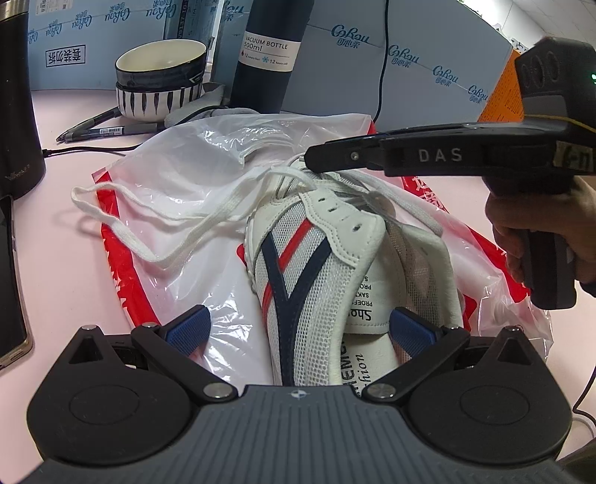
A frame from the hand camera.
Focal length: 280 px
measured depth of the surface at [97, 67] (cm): 30.5
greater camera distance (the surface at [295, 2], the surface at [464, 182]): surface at [464, 182]
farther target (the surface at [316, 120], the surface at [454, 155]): surface at [316, 120]
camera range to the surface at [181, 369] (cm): 6.6
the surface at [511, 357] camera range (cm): 6.7
